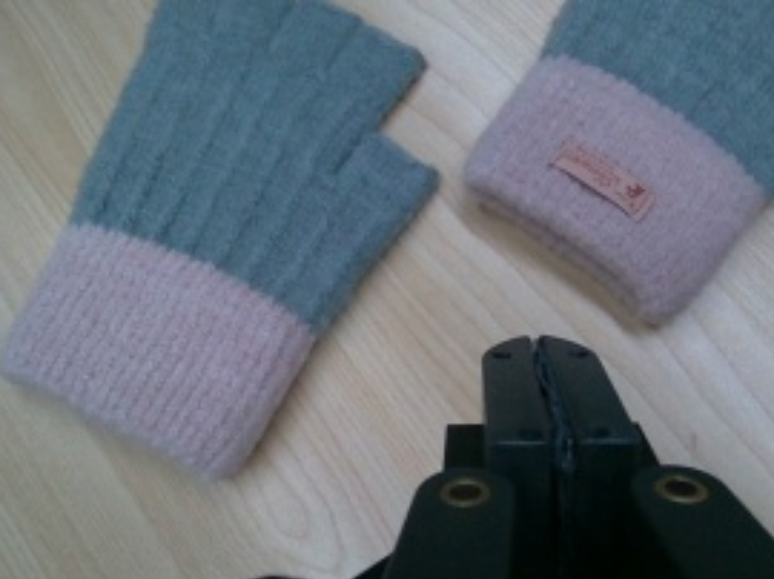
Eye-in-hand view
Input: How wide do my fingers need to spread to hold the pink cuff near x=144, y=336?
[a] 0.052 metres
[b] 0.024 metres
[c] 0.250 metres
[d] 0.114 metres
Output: a
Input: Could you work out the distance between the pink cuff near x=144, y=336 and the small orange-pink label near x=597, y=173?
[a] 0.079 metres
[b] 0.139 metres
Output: b
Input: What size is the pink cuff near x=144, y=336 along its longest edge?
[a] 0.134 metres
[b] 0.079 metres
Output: b
